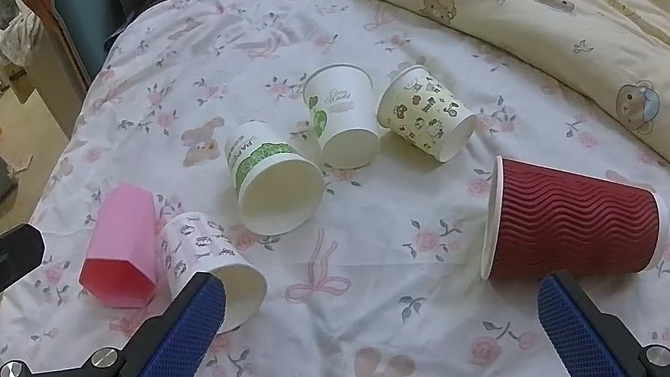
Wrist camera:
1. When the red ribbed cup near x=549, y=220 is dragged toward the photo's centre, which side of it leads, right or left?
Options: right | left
left
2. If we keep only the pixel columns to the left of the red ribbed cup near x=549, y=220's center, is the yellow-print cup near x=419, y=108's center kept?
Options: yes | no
yes
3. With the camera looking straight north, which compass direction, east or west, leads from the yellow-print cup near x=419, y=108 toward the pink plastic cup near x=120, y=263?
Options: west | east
west
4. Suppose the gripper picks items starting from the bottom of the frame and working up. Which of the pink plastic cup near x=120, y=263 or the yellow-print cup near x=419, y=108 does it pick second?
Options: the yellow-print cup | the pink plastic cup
the yellow-print cup
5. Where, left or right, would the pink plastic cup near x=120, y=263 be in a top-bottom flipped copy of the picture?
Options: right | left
left
